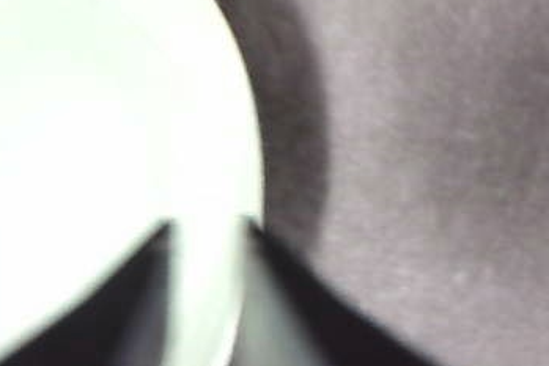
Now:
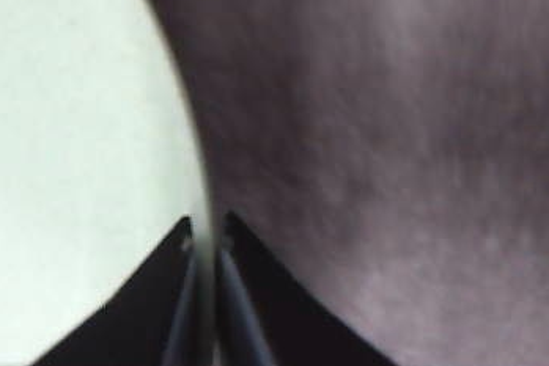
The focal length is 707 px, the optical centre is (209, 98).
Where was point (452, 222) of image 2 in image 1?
[430, 261]
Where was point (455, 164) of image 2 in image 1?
[432, 212]
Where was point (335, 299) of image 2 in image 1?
hidden
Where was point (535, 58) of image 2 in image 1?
[493, 127]
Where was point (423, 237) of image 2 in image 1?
[407, 275]
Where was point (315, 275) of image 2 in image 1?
hidden
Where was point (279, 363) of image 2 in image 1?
on the gripper
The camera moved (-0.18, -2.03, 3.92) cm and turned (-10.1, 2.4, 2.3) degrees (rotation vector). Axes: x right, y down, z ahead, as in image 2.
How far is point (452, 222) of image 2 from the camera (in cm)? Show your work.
Match in image 1: (430, 261)
Lens distortion: small
Without the rotation = (430, 261) rotated by (10.1, -2.4, -2.3) degrees = (397, 124)
Disparity in y = 124 - 222 = -98 px
Pixels from centre = 124 - 98 = 26 px
Depth = (focal length × move down - pixels from centre × move ahead) / disparity = (707 × (-2.03) - 26 × 3.92) / (-98) = (-1435.21 - 101.92) / (-98) = -1537.13 / (-98) = 15.7 cm
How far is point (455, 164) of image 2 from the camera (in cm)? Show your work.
Match in image 1: (432, 212)
Lens distortion: small
Without the rotation = (432, 212) rotated by (10.1, -2.4, -2.3) degrees = (399, 78)
Disparity in y = 78 - 164 = -86 px
Pixels from centre = 78 - 98 = -20 px
Depth = (focal length × move down - pixels from centre × move ahead) / disparity = (707 × (-2.03) - (-20) × 3.92) / (-86) = (-1435.21 - (-78.4)) / (-86) = -1356.81 / (-86) = 15.8 cm
